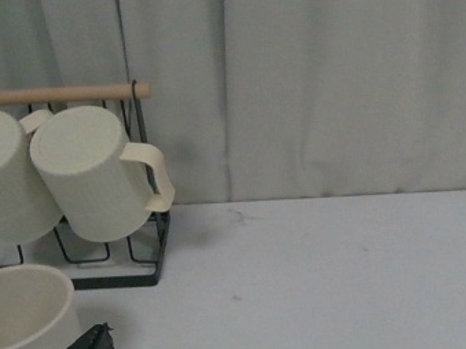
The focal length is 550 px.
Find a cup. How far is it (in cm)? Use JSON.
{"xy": [85, 157], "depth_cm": 42.2}
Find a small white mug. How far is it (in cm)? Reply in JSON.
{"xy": [6, 322], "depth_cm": 41.7}
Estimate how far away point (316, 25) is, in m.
0.520
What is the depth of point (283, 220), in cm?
62.0
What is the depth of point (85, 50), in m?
0.520
